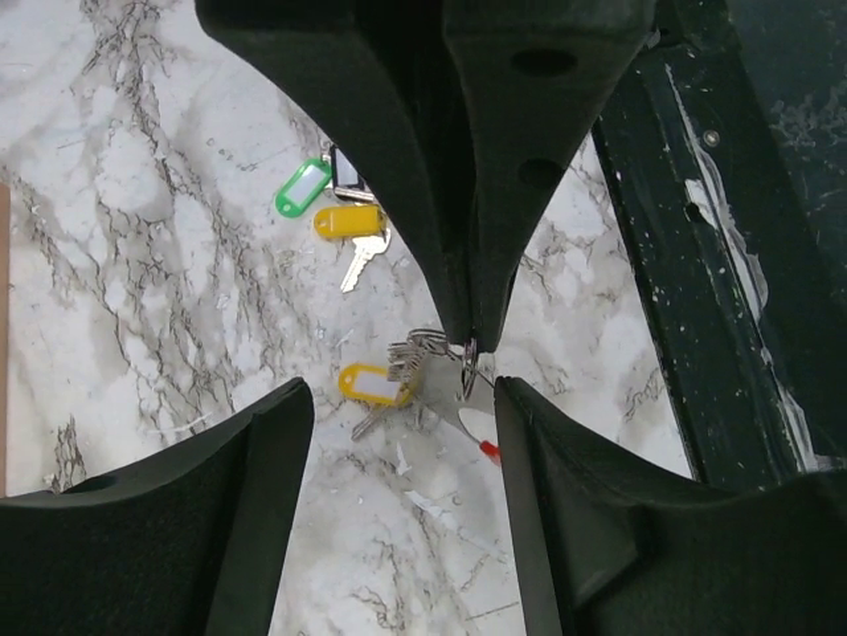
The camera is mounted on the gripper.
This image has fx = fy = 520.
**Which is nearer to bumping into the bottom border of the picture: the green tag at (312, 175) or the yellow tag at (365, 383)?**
The yellow tag.

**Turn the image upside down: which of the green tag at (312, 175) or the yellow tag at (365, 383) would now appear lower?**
The green tag.

